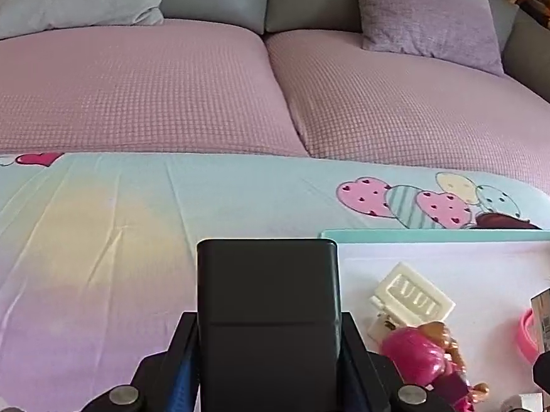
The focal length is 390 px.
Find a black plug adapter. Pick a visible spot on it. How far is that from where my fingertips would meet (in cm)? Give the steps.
Where the fingertips would meet: at (262, 326), depth ≈ 13.1 cm
Black plug adapter: at (267, 327), depth ≈ 10.0 cm
Forward = object depth - fingertip depth = 10.0 - 13.1 = -3.1 cm
Right of the fingertips ≈ 0.2 cm
Down from the fingertips ≈ -0.8 cm
Distance = √(forward² + right² + down²) = √((-3.1)² + 0.2² + (-0.8)²) = 3.2 cm
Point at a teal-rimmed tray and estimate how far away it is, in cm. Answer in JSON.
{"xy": [452, 234], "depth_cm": 29.0}
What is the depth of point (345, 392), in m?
0.10
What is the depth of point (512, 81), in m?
0.79
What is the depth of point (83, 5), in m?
0.61
